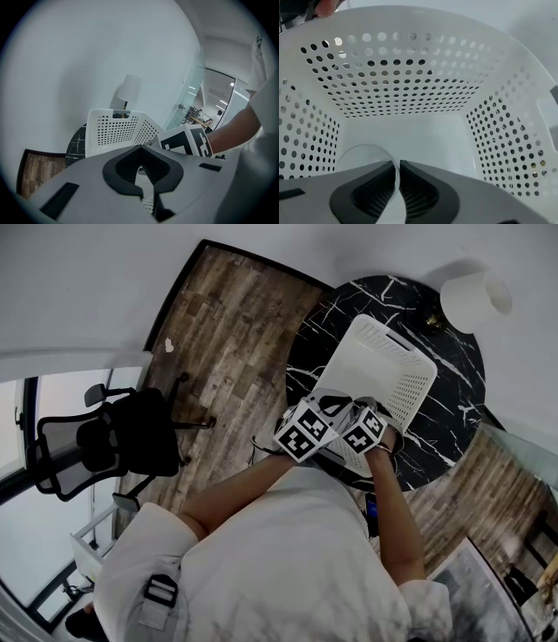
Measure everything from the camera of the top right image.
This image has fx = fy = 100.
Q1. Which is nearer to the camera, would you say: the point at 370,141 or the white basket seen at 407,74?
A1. The white basket seen at 407,74.

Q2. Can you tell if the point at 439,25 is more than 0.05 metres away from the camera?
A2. yes

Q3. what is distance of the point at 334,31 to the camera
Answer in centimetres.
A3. Its depth is about 6.5 centimetres.

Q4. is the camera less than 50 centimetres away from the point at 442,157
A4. yes

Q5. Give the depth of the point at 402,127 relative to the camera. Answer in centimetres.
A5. 22.7 centimetres.

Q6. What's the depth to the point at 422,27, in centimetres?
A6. Roughly 8.9 centimetres from the viewpoint.

